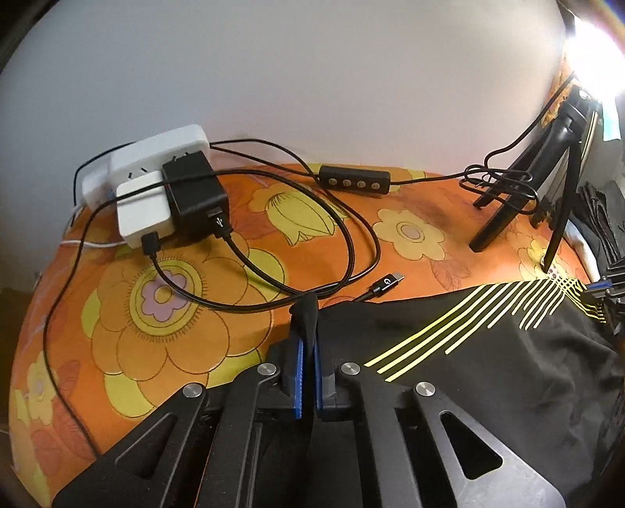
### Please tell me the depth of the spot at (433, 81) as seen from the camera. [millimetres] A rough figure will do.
189

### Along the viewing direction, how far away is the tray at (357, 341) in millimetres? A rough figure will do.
Not in frame

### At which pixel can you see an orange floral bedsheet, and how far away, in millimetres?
(164, 343), 125 mm

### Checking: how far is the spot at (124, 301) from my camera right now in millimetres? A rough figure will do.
142

